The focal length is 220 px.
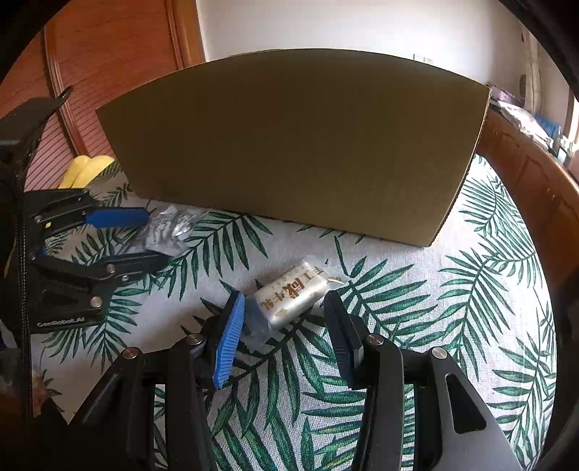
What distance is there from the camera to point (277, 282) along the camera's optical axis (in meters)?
0.12

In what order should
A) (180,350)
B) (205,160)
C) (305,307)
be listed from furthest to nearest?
(205,160) → (305,307) → (180,350)

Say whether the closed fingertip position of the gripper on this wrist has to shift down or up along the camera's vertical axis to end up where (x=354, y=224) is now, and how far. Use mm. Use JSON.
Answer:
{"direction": "up", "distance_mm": 48}

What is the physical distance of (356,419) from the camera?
0.265ft

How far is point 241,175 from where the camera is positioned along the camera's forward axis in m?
0.15

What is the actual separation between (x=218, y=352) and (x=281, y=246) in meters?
0.10

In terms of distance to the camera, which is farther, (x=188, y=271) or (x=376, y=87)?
(x=188, y=271)

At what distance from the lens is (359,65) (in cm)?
7.2

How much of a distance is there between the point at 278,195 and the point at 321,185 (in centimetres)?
3.4

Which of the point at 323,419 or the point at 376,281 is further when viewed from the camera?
the point at 376,281

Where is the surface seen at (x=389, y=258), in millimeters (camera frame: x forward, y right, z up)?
(144, 74, -13)

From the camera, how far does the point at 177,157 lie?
154mm

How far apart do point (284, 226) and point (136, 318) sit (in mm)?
132

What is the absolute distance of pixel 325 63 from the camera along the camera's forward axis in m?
0.08

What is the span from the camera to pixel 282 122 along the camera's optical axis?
10.9 cm

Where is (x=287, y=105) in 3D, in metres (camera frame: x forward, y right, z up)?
(0.100, 0.002, 0.070)

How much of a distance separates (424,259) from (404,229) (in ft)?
0.10

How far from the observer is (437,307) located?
4.50 inches

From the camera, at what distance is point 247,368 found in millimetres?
105

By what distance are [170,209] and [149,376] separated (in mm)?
157

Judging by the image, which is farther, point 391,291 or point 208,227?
point 208,227

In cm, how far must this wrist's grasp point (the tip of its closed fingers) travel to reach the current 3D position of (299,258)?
3.4

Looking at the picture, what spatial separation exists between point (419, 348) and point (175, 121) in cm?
21.2

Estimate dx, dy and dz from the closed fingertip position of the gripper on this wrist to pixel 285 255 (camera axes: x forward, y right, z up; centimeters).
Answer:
(2.5, 0.0, 2.6)

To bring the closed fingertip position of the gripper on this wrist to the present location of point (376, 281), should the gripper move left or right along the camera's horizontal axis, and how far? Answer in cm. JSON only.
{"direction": "right", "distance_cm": 5.9}

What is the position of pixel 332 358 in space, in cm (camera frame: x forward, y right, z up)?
(10.6, 2.6, -6.3)

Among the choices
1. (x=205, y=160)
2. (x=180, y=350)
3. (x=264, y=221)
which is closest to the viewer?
(x=180, y=350)
